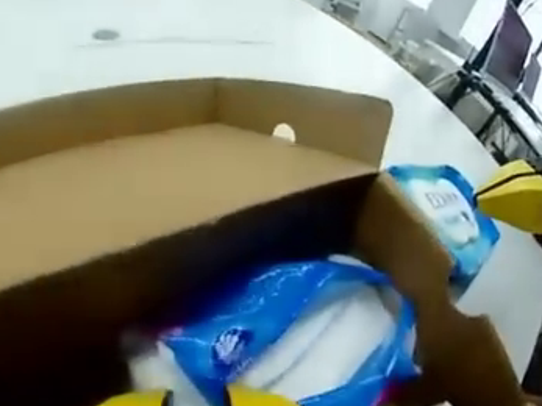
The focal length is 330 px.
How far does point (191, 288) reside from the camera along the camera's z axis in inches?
4.92

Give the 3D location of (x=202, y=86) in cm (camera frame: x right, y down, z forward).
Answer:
(-5.1, -9.4, 24.9)

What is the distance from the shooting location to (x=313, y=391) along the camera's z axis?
11.9 centimetres

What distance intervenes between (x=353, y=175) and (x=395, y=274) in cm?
5.8

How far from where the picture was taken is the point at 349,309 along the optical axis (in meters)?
0.151

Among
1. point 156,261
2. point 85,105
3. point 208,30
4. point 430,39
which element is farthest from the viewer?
point 430,39

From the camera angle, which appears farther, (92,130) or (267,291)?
(92,130)

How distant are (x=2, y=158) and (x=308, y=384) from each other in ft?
0.725

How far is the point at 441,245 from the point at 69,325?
164 mm

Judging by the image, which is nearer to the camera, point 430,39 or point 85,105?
point 85,105

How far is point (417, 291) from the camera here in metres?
0.158

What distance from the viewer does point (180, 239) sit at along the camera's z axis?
0.336 ft

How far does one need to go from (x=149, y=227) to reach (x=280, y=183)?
60 mm

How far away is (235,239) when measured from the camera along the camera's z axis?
0.405ft

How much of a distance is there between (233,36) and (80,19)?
0.235 m

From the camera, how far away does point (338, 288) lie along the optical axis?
154 millimetres

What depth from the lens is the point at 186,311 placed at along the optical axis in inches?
5.00

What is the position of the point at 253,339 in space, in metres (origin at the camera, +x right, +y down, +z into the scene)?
(-0.005, 0.053, 0.122)

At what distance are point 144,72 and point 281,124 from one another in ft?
0.619

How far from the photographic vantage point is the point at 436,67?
81.45 inches

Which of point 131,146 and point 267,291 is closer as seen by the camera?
point 267,291

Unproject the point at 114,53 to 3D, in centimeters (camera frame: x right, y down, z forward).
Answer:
(-17.0, -18.1, 32.7)

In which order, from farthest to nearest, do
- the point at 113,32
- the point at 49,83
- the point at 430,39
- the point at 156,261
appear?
the point at 430,39 > the point at 113,32 > the point at 49,83 > the point at 156,261
